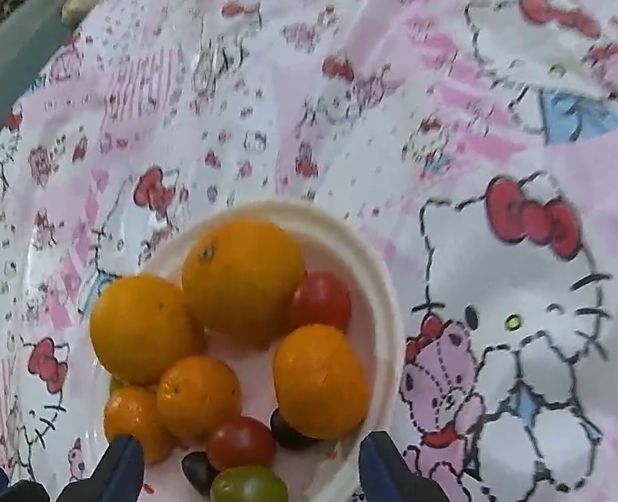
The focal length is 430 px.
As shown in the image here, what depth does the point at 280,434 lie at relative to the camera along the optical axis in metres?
0.173

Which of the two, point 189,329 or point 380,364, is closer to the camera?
point 380,364

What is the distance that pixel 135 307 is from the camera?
0.685ft

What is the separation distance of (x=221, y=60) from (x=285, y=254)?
0.790 ft

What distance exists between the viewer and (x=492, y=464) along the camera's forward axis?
12.9 cm

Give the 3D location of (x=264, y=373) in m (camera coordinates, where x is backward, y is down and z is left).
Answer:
(-0.210, 0.062, 0.022)

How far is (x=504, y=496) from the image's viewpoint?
4.81 inches

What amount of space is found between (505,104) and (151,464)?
270 mm

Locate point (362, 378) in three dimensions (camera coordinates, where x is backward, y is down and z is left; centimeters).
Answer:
(-15.6, 4.7, -2.1)

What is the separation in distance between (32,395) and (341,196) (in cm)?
25.5

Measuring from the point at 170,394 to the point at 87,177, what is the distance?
11.18 inches

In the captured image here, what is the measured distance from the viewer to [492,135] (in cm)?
19.5

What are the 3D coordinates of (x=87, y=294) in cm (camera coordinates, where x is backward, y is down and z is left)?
(-29.8, 2.9, 17.0)

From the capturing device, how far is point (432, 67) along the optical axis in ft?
0.792

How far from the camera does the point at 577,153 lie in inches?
6.64

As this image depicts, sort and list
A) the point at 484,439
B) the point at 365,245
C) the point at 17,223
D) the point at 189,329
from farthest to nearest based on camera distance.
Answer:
the point at 17,223 → the point at 189,329 → the point at 365,245 → the point at 484,439

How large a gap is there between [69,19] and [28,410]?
70.0 centimetres

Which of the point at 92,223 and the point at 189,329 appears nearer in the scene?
the point at 189,329

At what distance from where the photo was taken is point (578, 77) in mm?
186

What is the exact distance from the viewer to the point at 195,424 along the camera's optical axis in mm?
183

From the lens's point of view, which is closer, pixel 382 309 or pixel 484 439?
pixel 484 439

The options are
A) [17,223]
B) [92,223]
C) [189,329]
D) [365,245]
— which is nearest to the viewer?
[365,245]

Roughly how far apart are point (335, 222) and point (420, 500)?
0.144 meters
